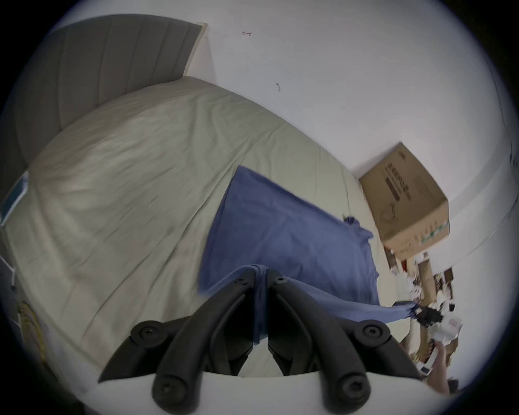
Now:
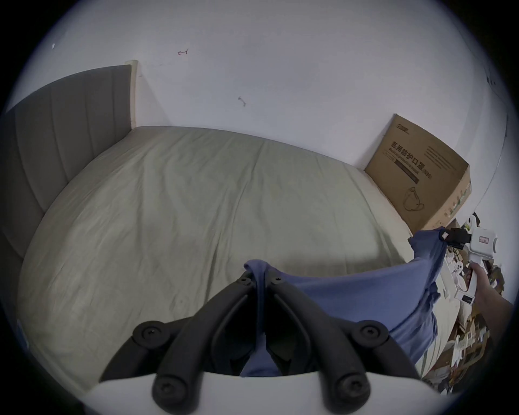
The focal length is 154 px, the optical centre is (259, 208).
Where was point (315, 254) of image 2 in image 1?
[293, 192]
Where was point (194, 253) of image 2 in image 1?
[222, 156]
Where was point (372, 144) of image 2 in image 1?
[372, 160]
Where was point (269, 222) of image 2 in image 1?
[270, 163]
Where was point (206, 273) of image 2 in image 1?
[226, 167]
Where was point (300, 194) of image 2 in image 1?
[297, 161]
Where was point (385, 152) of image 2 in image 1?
[381, 170]
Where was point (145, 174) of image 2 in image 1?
[195, 108]
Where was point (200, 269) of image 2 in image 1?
[223, 164]
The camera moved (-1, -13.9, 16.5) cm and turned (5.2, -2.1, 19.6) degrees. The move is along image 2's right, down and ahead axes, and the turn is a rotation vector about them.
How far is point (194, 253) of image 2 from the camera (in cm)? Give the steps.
In image 1: (222, 156)
Lens distortion: too large to triangulate
Depth by eye ≈ 23.7 cm
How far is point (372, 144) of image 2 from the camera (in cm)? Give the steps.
In image 1: (372, 160)
Lens distortion: too large to triangulate
Depth by eye ≈ 80.1 cm
